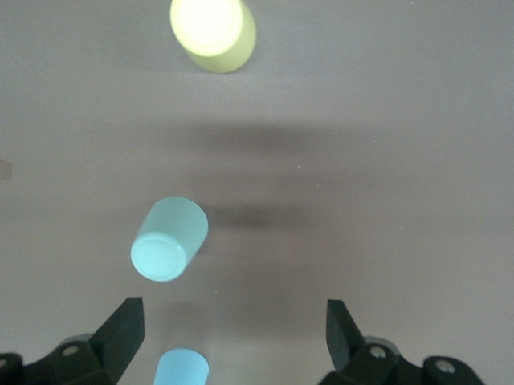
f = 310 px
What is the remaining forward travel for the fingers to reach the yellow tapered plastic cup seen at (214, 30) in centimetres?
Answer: 9.9cm
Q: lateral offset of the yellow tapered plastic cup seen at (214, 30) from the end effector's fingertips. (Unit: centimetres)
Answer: 2.3cm to the left
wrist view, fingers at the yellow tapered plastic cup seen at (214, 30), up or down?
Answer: up
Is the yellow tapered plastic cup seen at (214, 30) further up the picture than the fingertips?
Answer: yes
